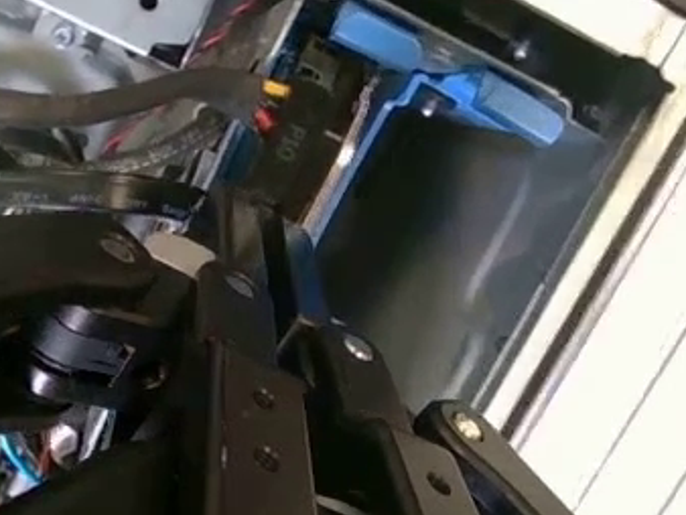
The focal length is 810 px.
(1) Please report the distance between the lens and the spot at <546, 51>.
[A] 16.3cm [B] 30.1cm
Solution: [A] 16.3cm
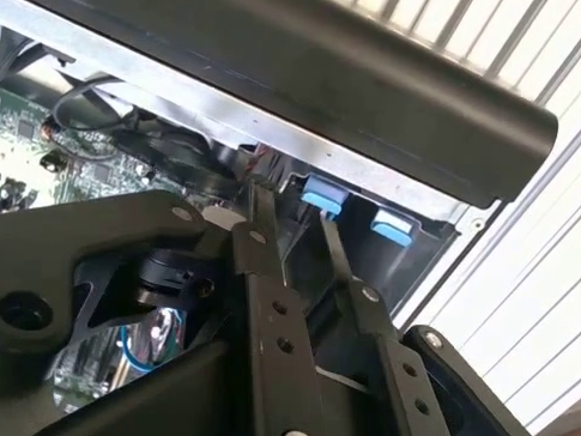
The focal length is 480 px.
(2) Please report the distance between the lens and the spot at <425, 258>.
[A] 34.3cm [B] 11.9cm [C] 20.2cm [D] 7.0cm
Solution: [C] 20.2cm
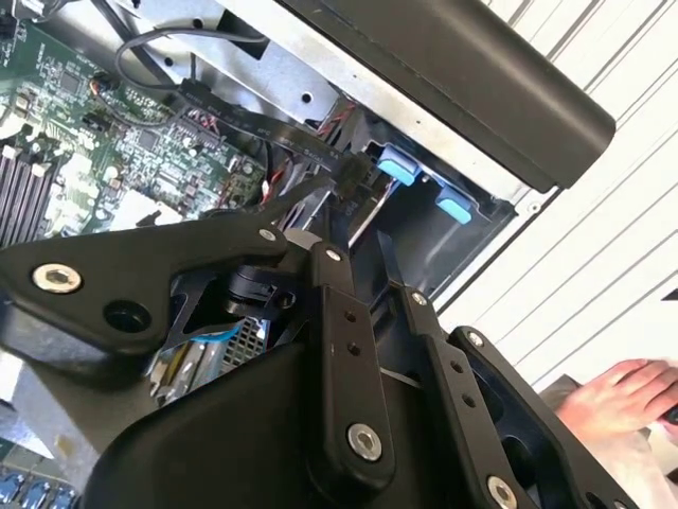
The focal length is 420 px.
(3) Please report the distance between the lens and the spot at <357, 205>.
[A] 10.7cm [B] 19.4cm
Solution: [B] 19.4cm
